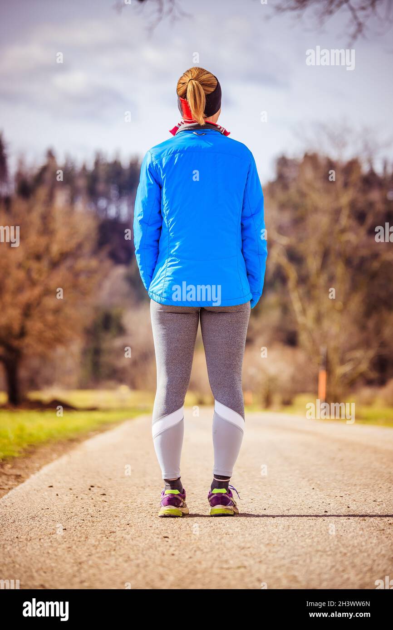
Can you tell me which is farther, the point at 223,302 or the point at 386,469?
the point at 386,469

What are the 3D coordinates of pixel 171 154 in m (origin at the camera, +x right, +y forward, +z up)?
(-0.13, 2.93, 0.84)

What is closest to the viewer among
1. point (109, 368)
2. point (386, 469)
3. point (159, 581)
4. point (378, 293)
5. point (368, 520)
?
point (159, 581)

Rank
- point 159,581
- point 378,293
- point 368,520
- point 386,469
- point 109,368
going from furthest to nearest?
point 109,368 → point 378,293 → point 386,469 → point 368,520 → point 159,581

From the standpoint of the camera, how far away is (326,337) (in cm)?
2072

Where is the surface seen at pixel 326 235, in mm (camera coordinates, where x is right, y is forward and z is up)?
(4809, 20734, 2956)

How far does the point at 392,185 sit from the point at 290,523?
67.2 feet

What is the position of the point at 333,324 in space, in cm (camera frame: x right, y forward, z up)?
(506, 2064, -34)

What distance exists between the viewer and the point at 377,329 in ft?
76.9

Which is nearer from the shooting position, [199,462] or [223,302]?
[223,302]

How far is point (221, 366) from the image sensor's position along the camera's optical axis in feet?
9.74

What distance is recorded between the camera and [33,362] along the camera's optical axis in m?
34.4

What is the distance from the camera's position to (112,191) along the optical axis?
45.0 meters

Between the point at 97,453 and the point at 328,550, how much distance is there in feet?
11.8

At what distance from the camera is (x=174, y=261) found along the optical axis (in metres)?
2.88

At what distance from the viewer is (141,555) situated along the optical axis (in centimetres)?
217

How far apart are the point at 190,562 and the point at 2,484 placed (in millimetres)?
2087

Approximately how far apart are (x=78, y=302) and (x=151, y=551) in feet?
66.2

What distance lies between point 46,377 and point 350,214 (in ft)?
74.6

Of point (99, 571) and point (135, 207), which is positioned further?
point (135, 207)

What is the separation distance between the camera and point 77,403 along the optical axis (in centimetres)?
2636

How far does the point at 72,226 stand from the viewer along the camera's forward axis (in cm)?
2248

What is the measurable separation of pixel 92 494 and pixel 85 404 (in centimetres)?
2154
